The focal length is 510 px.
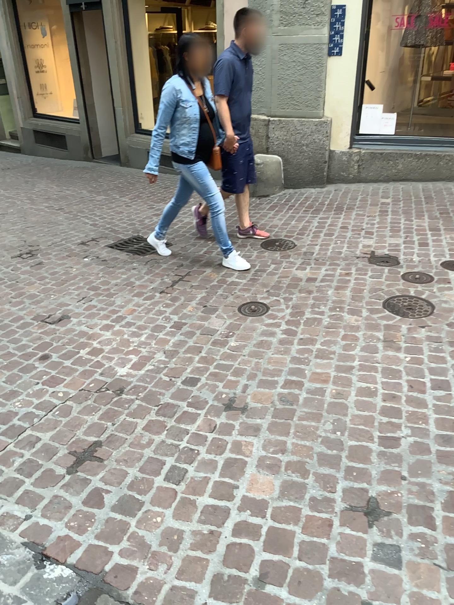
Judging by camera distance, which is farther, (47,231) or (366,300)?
(47,231)

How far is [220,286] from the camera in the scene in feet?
11.6

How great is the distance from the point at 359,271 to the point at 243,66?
1.80m

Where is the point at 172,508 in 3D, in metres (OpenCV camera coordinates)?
(-0.19, 0.75, 1.79)

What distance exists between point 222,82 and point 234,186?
79 cm

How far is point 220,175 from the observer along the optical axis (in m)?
4.07

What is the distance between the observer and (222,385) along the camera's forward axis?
2463mm

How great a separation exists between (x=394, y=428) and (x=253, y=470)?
632mm

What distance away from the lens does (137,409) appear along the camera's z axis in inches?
91.6

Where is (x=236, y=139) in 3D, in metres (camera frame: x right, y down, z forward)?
(0.08, -1.23, 3.98)

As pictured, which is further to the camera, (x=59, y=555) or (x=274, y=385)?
(x=274, y=385)

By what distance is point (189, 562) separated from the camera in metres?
1.60

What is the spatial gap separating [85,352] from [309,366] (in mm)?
1231

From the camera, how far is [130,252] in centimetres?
427

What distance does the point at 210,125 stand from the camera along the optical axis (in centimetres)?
374

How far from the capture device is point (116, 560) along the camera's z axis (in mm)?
1625

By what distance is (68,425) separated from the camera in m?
2.23

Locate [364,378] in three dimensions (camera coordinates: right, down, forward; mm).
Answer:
(662, 394, 2424)

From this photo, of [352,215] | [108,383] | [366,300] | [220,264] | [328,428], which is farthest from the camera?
[352,215]

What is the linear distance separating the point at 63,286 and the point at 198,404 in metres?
1.81

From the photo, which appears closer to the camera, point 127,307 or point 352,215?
point 127,307

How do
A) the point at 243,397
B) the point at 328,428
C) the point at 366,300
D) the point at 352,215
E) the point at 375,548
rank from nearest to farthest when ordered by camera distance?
the point at 375,548
the point at 328,428
the point at 243,397
the point at 366,300
the point at 352,215

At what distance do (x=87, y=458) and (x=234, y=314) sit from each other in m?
1.36
